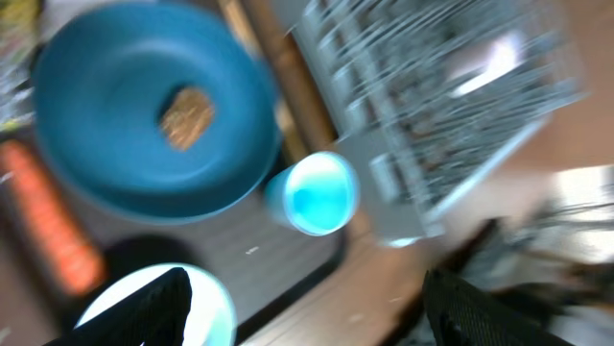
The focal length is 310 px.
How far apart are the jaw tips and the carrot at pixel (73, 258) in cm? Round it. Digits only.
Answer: 25
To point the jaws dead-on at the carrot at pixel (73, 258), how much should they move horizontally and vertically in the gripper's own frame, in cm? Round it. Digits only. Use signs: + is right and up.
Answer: -19, -10
